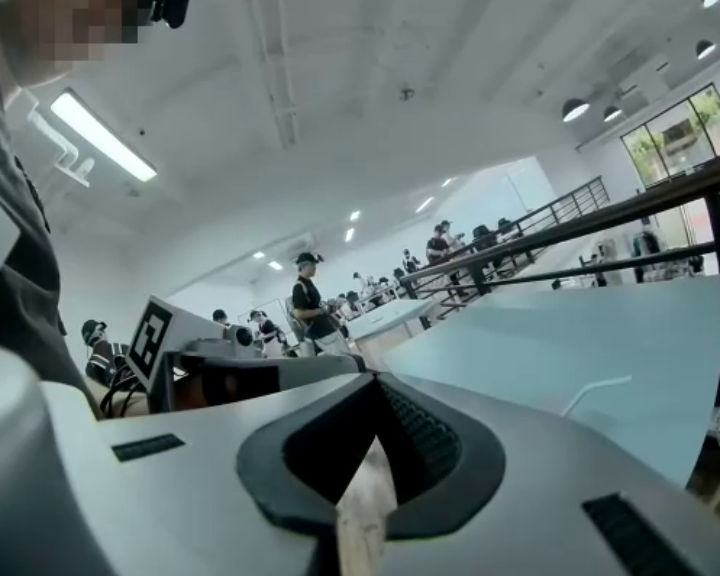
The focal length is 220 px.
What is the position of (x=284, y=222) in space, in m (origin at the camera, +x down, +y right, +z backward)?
(-0.939, -1.103, -3.006)

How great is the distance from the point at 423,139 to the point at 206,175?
138.55 inches

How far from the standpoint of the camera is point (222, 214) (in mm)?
2745

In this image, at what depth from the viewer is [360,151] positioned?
3027 mm

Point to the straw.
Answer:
[607,382]

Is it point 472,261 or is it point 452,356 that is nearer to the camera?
point 452,356

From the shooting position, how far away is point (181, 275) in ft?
8.908

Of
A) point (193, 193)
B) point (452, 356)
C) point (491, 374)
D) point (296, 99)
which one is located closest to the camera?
point (491, 374)

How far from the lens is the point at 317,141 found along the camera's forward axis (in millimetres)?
2847

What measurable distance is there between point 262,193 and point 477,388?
10.856 feet

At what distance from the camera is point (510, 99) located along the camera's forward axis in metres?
2.988

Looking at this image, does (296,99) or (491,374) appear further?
(296,99)

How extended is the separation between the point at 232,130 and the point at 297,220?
4.875 ft

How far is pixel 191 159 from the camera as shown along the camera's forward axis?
215.6 centimetres

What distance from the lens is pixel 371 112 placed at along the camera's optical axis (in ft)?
9.301

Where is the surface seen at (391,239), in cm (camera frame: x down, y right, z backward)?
(-124.4, 81.3, -544.8)

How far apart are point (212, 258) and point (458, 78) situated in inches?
190.85

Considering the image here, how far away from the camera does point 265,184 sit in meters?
2.828
